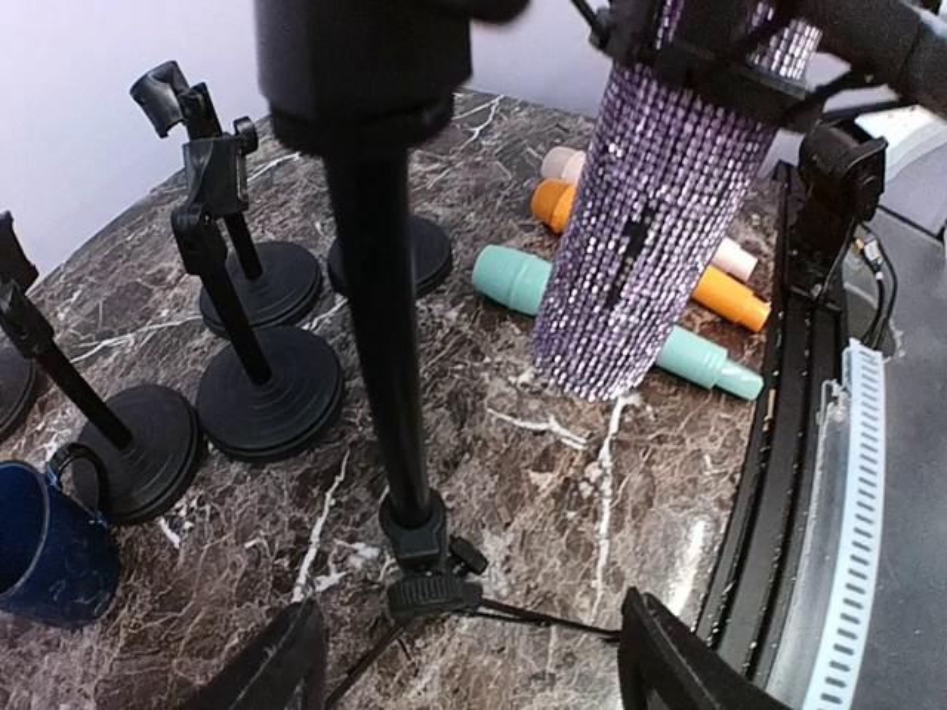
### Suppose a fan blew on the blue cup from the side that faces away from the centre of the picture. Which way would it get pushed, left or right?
Right.

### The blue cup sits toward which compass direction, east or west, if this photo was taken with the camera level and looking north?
West.

